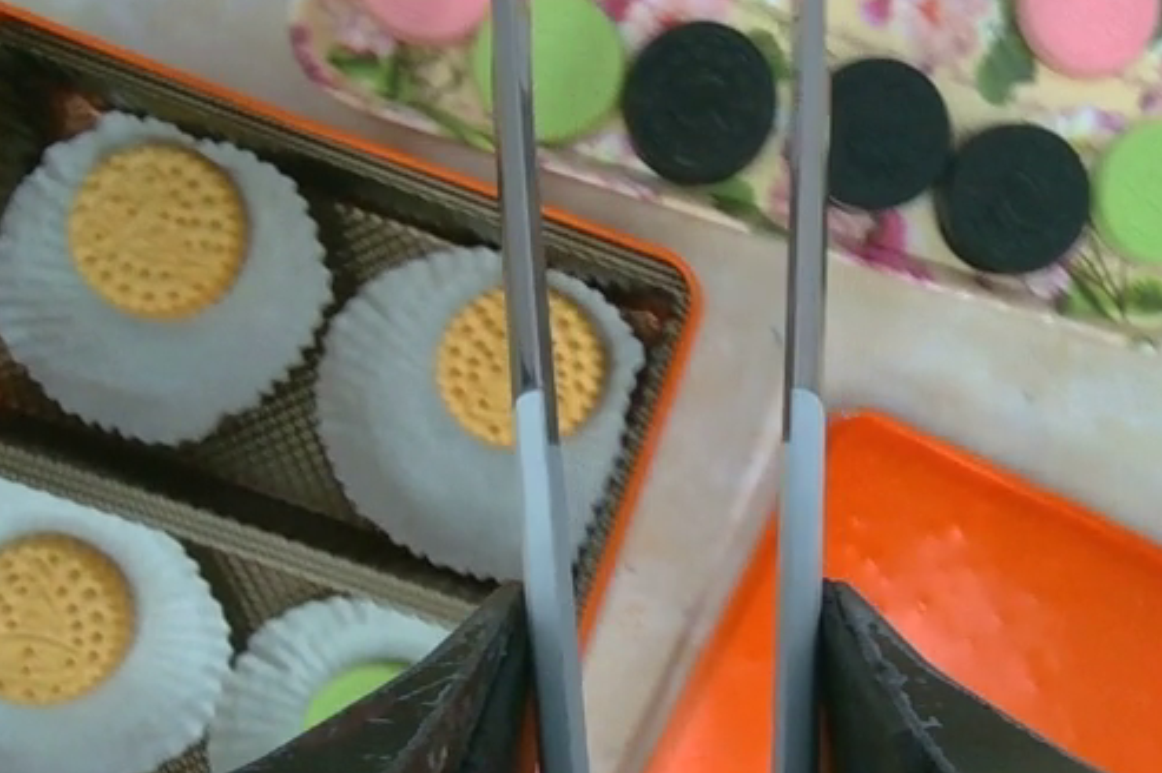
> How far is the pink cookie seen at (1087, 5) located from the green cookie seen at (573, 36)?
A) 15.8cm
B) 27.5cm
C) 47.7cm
A) 15.8cm
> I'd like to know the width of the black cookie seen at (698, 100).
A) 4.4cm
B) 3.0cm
A) 4.4cm
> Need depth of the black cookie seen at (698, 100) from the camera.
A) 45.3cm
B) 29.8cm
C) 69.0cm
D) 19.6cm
B) 29.8cm
